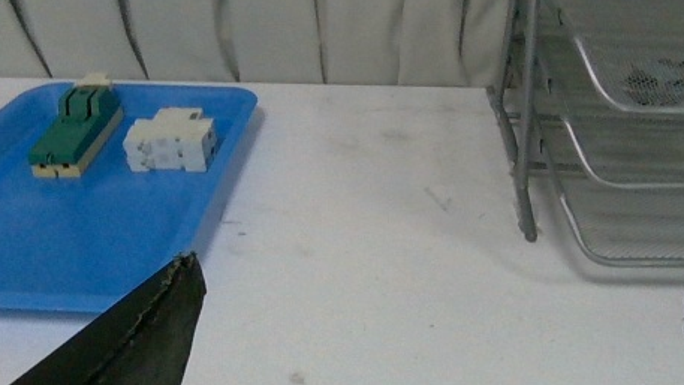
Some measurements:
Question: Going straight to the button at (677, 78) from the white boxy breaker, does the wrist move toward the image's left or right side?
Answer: right

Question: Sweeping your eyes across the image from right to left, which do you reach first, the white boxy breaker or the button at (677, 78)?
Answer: the button

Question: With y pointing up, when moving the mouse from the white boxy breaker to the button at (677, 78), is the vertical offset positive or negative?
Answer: positive

